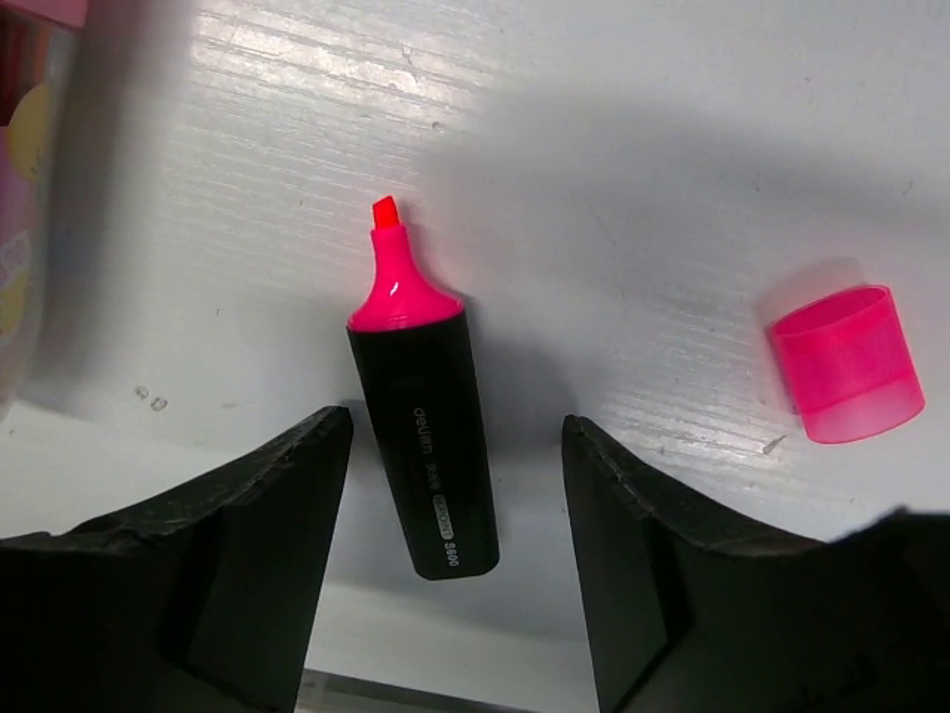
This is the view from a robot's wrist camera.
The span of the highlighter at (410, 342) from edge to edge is 2.6 cm.
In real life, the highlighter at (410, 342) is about 9.9 cm long.
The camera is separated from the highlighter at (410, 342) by 13.0 cm.
